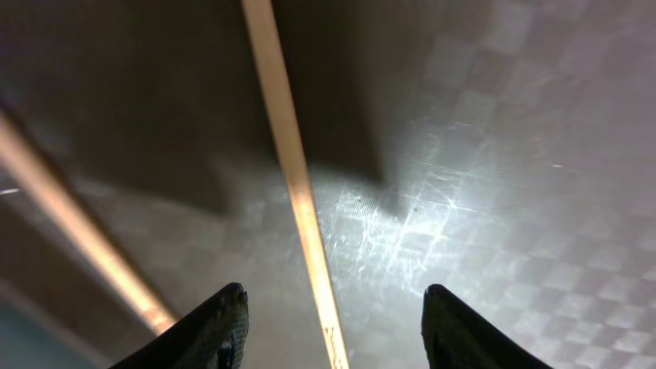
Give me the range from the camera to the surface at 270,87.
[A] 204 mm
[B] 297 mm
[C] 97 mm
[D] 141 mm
C
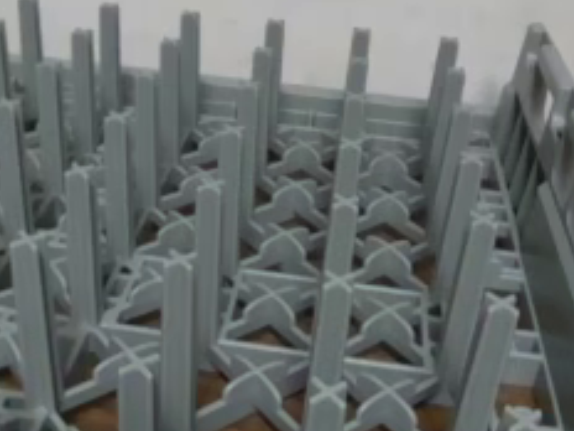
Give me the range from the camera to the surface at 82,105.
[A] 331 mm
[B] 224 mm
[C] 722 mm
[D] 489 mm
D
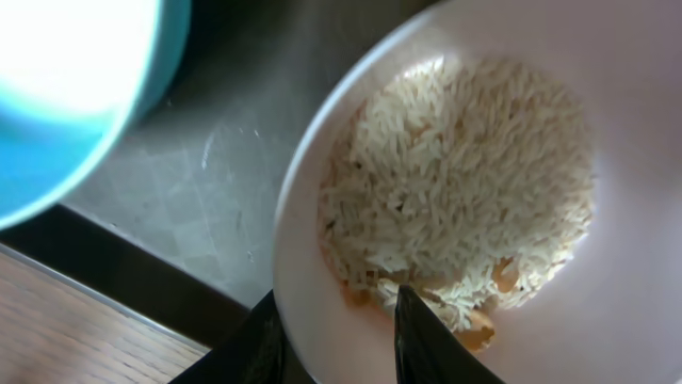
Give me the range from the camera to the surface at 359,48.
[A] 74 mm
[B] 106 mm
B
